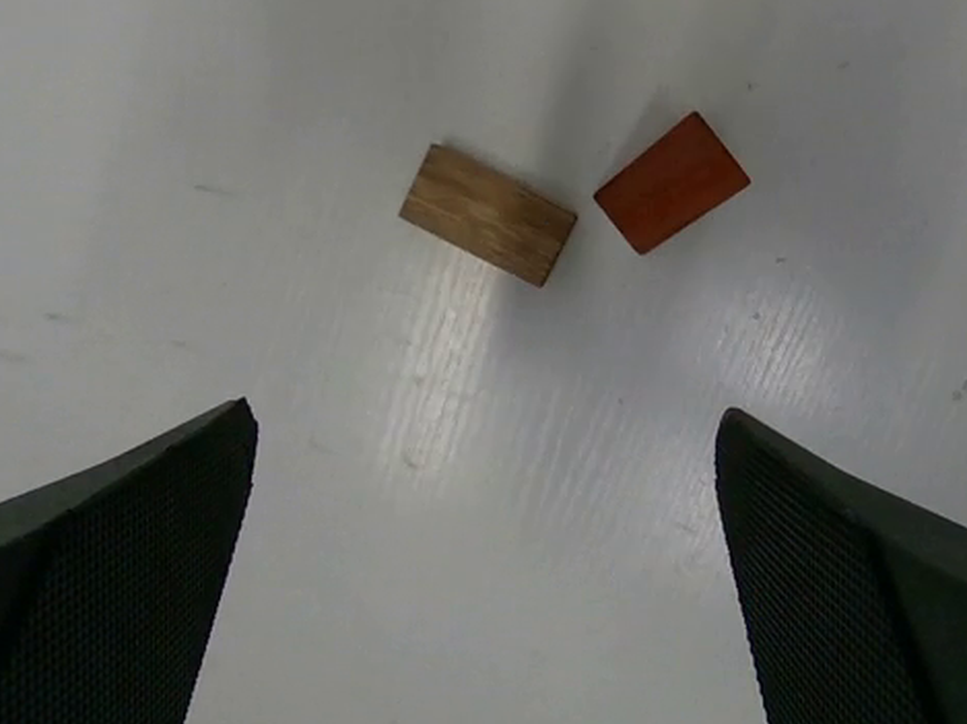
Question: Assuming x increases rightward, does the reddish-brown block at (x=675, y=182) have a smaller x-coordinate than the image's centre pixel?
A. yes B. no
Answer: B

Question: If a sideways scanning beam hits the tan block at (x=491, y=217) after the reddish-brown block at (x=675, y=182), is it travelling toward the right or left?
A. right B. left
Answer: B

